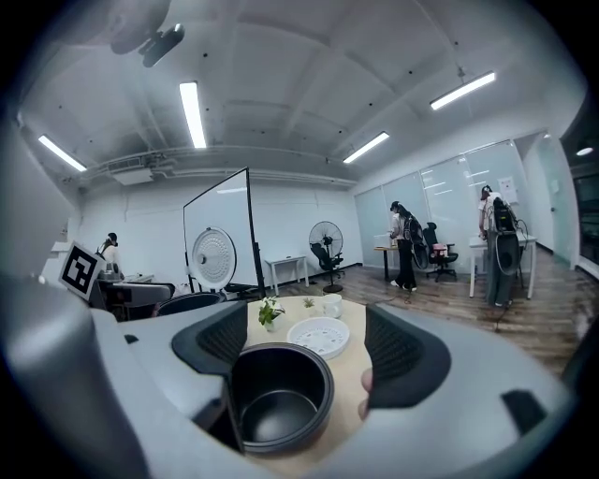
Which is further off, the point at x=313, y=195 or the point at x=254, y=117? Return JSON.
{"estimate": "point at x=313, y=195"}

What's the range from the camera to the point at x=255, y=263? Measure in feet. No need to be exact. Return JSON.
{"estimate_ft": 3}

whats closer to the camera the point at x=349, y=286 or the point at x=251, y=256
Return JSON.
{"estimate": "point at x=251, y=256"}

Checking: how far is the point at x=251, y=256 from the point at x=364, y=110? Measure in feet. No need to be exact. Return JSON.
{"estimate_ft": 12}

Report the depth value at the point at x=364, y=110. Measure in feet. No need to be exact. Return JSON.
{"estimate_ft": 8}

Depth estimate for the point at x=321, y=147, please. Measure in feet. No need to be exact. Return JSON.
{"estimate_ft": 13}

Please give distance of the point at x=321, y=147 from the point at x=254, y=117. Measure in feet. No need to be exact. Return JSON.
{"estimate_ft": 7}

